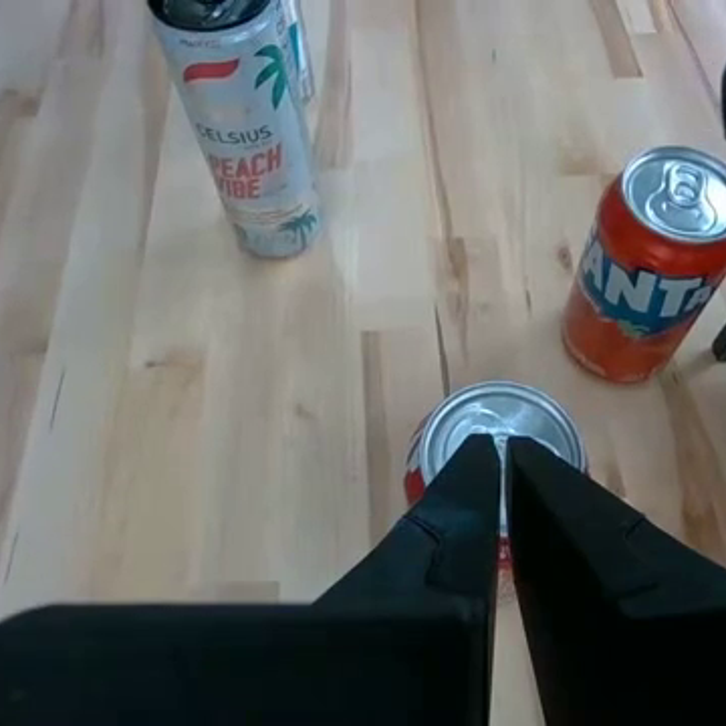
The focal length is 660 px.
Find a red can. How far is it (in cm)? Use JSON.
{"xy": [664, 249], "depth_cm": 26.7}
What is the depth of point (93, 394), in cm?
35.5
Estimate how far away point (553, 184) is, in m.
0.440
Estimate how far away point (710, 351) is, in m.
0.380
